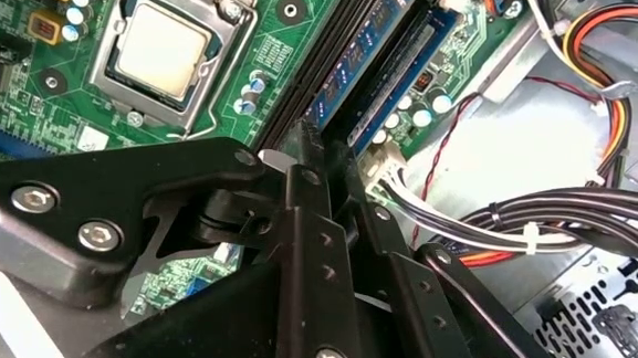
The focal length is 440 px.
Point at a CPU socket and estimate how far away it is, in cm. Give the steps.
Position in the image: (181, 22)
Edges: (112, 9), (232, 69)
Size in the image = sqrt((232 - 112)**2 + (69 - 9)**2) = 134 px
True size ~ 5.1 cm
Distance from the camera = focal length * true size / size in the image = 440 * 5.1 / 134 = 16.7 cm
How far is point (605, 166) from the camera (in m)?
0.162
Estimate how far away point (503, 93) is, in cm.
19.3
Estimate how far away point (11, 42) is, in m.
0.177
